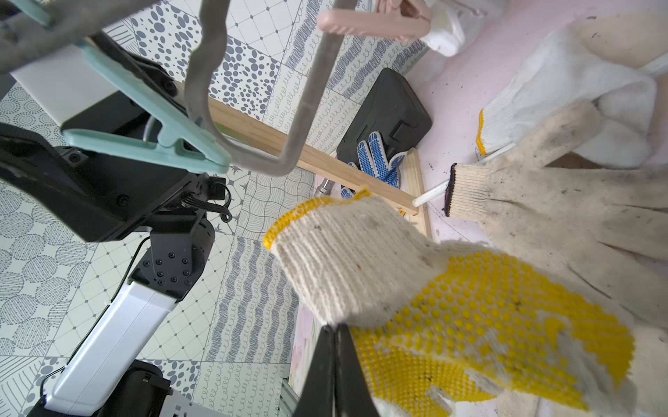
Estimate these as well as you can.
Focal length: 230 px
> From where the camera is, is the surface at (x=586, y=95) the more distant one compared to the surface at (x=261, y=183)?
No.
> quick check: the surface at (x=66, y=275) or the surface at (x=55, y=162) closer to cam?
surface at (x=55, y=162)
> how far is it the surface at (x=55, y=162) to the surface at (x=77, y=270)
In cm, please. Roughly is fine. Leave out the unit.
73
